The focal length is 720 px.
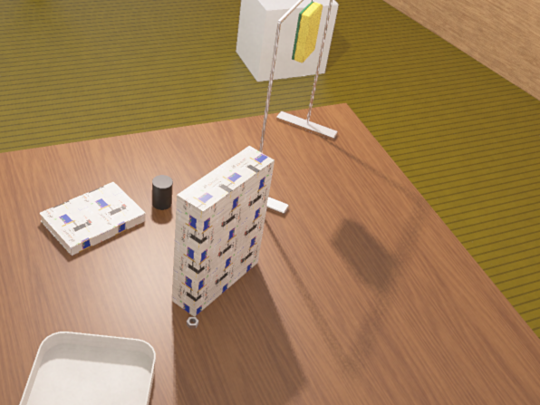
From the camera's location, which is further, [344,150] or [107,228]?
[344,150]

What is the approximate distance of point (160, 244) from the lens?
4.879ft

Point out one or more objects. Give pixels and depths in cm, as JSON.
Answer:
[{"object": "cylinder", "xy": [162, 192], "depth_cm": 152.9}, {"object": "sponge", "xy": [306, 31], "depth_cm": 144.9}, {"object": "box", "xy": [219, 228], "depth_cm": 125.8}, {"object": "book", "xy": [91, 217], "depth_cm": 148.6}]

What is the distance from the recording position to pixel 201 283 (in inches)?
51.49

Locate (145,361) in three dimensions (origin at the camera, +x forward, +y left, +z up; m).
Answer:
(1.268, 0.219, -0.279)

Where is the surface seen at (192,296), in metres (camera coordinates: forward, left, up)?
(1.326, 0.143, -0.173)

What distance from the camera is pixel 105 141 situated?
1713mm

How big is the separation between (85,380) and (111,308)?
164 mm

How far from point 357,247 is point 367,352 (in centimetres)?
27.7

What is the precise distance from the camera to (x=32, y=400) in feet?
3.888

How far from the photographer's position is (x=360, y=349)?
1.348 metres

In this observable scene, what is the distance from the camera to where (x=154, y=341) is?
4.284 feet

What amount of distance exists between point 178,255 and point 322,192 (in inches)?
19.46

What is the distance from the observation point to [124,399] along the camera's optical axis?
1208 millimetres

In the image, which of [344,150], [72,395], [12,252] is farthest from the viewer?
[344,150]

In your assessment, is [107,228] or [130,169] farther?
[130,169]

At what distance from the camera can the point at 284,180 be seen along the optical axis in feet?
5.538

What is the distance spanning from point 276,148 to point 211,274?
0.541m
